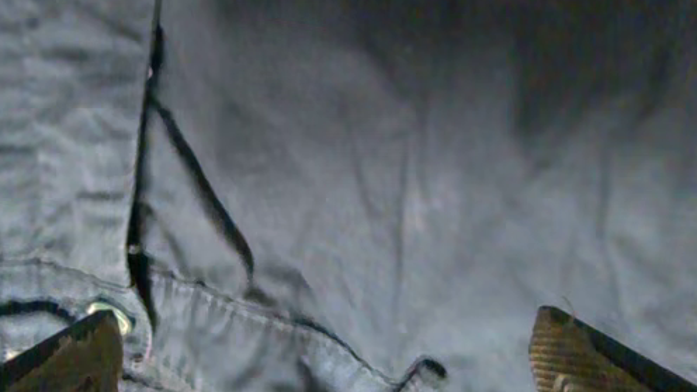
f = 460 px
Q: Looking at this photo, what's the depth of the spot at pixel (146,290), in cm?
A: 15.2
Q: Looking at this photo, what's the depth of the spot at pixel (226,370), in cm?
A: 15.6
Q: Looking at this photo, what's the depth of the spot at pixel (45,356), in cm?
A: 7.3
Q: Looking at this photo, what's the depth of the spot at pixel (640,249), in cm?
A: 15.6
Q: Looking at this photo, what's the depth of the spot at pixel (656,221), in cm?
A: 15.2
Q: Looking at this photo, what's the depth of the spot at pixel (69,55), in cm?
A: 12.7
